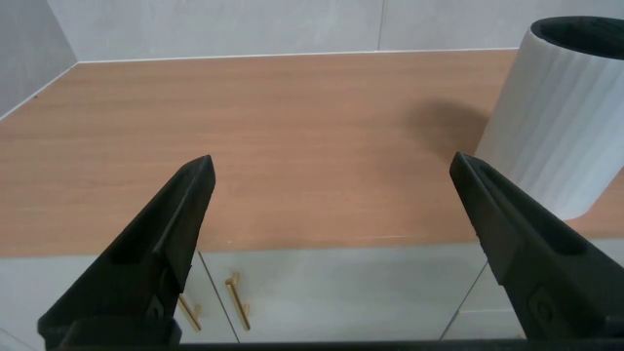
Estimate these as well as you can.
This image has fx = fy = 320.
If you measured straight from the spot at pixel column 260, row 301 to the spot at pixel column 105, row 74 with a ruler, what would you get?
26.1 in.
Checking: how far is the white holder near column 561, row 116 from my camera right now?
13.0 in.
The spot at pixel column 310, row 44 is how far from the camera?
32.3 in.
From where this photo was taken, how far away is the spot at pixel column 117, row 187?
18.0 in.
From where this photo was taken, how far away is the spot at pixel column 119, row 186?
18.1 in.
